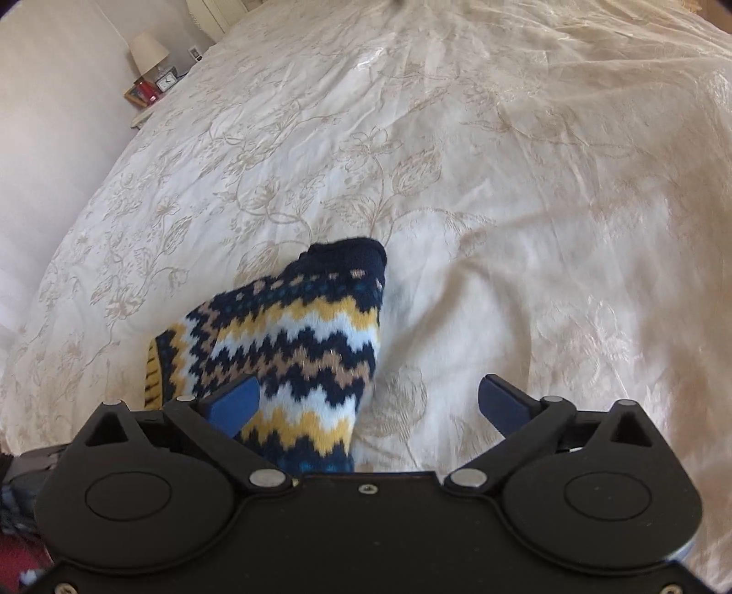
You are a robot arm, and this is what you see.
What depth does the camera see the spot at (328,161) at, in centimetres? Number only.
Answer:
37
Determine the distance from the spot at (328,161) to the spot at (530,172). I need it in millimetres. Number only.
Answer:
221
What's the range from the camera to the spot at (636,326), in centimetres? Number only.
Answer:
18
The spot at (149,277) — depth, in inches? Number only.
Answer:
15
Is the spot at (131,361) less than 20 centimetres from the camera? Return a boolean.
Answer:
False
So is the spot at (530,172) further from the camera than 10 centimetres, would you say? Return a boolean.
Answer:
True
